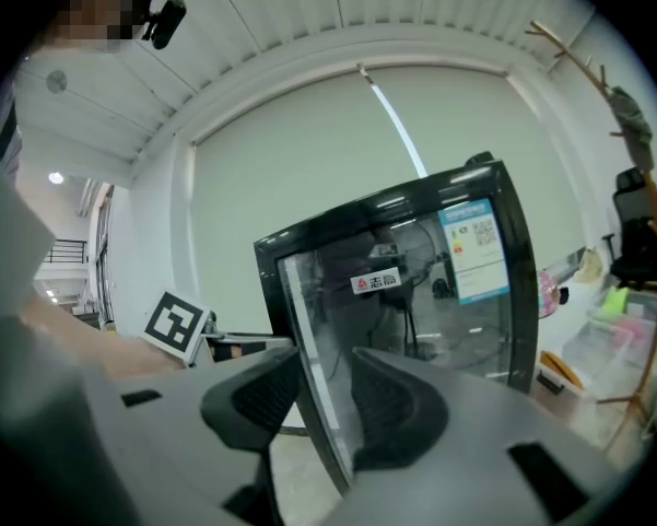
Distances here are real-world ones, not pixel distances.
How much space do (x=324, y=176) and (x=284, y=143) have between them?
1.382ft

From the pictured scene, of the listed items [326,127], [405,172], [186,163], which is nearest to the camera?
[405,172]

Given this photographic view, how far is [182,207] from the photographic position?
42.18 inches

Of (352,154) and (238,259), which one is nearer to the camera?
(352,154)

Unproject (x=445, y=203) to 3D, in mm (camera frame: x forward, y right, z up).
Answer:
(165, 137, 70)

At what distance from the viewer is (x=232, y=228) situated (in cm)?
106.1

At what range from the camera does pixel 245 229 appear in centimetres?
103.9

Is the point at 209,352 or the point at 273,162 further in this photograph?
the point at 273,162

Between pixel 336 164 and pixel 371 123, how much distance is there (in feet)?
1.323

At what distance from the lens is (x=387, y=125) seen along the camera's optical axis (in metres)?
0.869

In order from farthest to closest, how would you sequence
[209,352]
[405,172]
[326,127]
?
[326,127] > [405,172] > [209,352]

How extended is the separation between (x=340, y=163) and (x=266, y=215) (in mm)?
572

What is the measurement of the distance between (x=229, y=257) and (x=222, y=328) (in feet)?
1.791

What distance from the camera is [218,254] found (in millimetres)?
1084

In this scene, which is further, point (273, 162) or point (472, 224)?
point (273, 162)

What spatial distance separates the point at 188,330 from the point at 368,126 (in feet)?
4.256

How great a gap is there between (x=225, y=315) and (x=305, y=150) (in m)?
1.286

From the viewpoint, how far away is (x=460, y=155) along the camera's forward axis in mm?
779

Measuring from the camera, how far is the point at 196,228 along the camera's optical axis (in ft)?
3.745

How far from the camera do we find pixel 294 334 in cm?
22.4

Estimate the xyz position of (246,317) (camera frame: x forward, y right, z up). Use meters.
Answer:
(1.031, -0.561, -0.374)

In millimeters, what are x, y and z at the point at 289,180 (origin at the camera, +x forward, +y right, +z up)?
(984, -252, 527)

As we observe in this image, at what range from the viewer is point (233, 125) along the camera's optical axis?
110.3 cm
